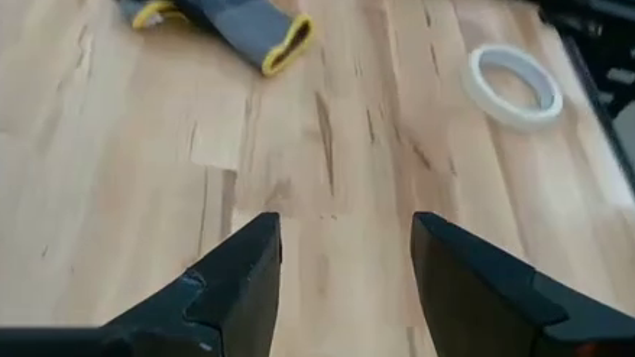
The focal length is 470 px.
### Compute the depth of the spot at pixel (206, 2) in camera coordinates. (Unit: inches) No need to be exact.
Its depth is about 15 in.

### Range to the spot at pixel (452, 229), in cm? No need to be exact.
Around 9 cm.

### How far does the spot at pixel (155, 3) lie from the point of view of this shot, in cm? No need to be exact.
It's about 36 cm away.

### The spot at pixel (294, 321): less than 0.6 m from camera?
yes

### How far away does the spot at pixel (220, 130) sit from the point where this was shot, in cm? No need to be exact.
Maybe 34 cm.

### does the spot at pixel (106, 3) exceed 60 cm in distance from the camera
no

